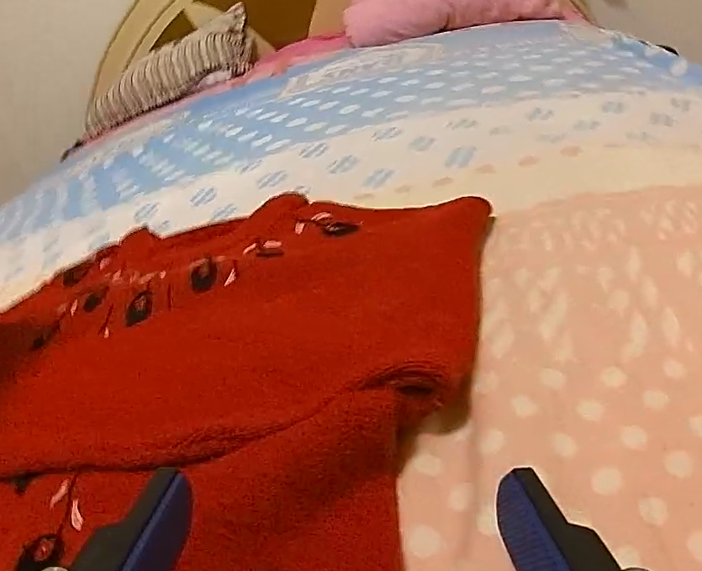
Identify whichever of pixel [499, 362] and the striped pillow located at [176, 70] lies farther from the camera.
striped pillow located at [176, 70]

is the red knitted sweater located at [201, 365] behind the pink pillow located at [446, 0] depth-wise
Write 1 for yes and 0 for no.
0

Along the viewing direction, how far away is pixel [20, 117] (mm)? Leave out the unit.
1932

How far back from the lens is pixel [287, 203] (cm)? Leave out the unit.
36.9

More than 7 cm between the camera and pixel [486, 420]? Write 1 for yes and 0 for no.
1

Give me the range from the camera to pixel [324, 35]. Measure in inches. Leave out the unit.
61.5

